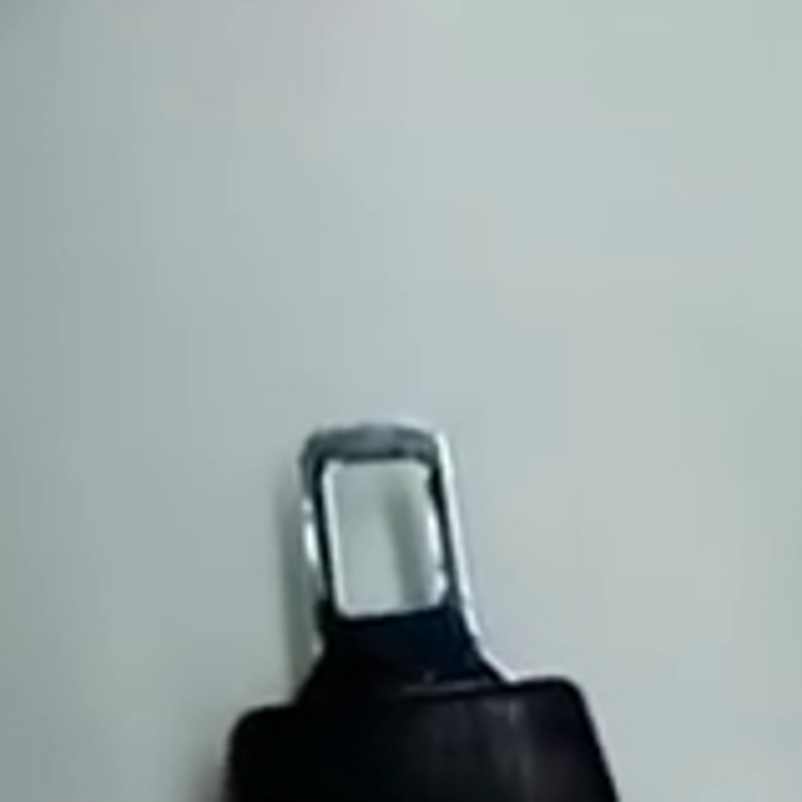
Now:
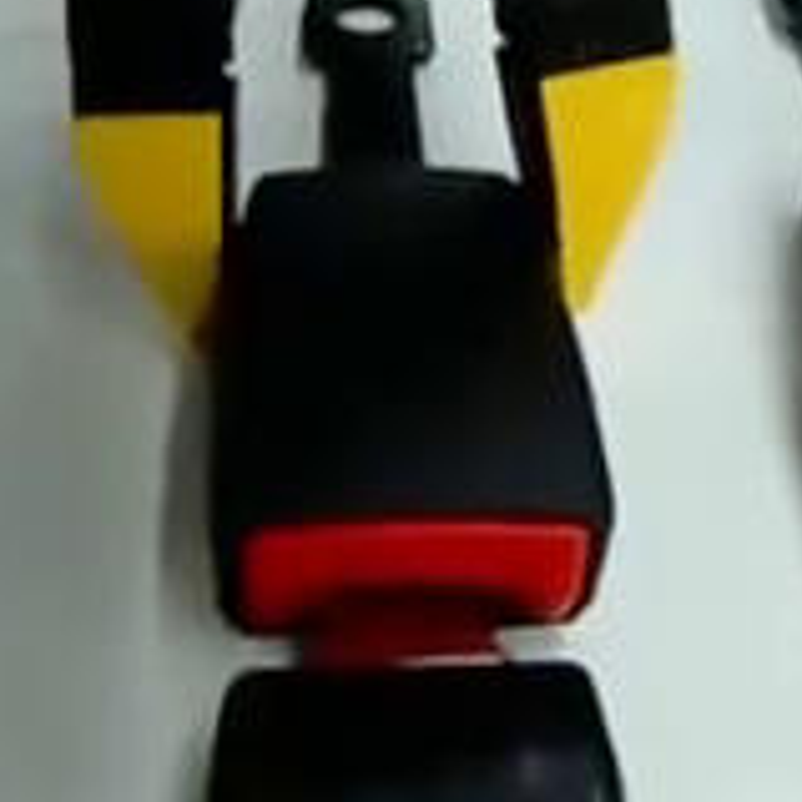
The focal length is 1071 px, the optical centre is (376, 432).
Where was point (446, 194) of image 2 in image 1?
out of view
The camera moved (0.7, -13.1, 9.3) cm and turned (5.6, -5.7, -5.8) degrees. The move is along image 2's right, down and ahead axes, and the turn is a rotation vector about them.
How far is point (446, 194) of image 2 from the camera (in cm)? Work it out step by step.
In image 1: out of view, so can't triangulate
Depth by eye: about 16.3 cm
